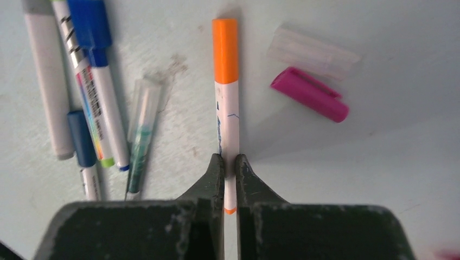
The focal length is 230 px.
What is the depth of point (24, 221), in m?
0.21
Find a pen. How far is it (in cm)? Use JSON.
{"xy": [224, 25], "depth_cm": 10.9}
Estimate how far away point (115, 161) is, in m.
0.15
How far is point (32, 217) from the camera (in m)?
0.21
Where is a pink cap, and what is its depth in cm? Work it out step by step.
Location: (294, 83)
Endpoints: (279, 75), (347, 112)
Size in pixels = √((347 - 279)² + (112 - 75)²) = 77 px
Physical size ≈ 4.0 cm
Depth = focal length · physical size / size in pixels = 230 · 4.0 / 77 = 11.9 cm
